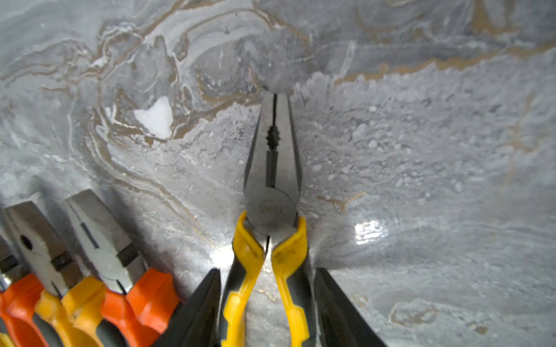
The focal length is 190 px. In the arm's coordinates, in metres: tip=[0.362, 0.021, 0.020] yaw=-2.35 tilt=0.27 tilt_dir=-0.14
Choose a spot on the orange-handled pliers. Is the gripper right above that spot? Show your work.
Orange-handled pliers: pixel (141, 304)
Spot straight below the gripper: (273, 264)
Error right in the picture ≈ -0.074 m
Error up in the picture ≈ -0.024 m
Picture right, in the arm's axes = (cos(yaw), sin(yaw)) = (cos(-2.35), sin(-2.35)) = (-0.703, -0.711)
Picture up, in the arm's axes = (-sin(yaw), cos(yaw)) = (0.711, -0.703)
Move = error right * picture right + error up * picture up = -0.074 * (-0.703, -0.711) + (-0.024) * (0.711, -0.703) = (0.035, 0.069) m
New position = tip + move = (0.362, 0.021) + (0.035, 0.069) = (0.397, 0.090) m
Length of the move = sqrt(0.035^2 + 0.069^2) = 0.077 m
Lined up (within 0.02 m)? 0.077 >= 0.02, so no
